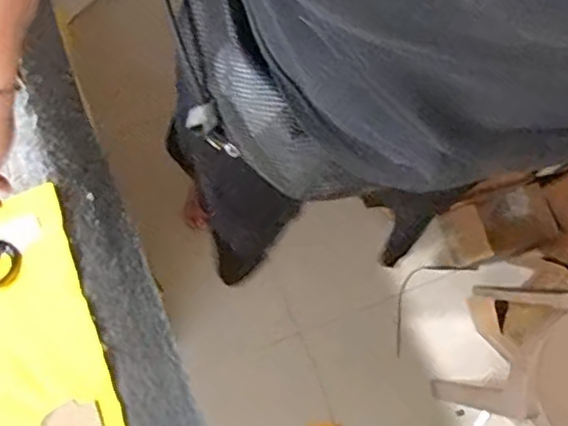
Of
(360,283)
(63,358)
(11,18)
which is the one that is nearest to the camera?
(11,18)

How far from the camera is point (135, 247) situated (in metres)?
0.820

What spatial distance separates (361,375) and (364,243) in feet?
1.006

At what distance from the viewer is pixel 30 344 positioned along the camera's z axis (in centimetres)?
72.1

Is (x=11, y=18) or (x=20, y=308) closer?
(x=11, y=18)

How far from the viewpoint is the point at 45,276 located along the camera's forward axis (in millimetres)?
740

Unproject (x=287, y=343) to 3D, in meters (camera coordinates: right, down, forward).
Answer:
(0.006, 0.292, 1.434)

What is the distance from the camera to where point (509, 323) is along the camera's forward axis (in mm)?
1368

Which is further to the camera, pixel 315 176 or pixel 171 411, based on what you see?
pixel 171 411

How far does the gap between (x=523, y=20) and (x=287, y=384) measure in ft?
4.210

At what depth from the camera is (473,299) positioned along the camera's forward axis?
145.1 centimetres

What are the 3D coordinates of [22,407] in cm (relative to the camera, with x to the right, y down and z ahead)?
(-29.4, 21.8, 71.0)

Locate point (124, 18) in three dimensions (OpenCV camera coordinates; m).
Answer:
(-0.409, -0.500, 1.606)

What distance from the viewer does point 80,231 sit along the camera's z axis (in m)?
0.759

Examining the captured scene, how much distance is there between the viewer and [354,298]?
1471 mm

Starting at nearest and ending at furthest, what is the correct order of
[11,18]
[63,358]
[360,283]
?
[11,18]
[63,358]
[360,283]

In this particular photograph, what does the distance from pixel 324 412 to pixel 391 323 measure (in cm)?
25.6

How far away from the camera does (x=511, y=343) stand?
53.27 inches

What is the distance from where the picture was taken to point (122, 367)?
2.404 ft

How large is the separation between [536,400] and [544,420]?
1.45 inches

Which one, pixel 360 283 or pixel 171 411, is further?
pixel 360 283

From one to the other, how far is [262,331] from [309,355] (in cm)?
12.8

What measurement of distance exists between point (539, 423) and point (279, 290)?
23.44 inches
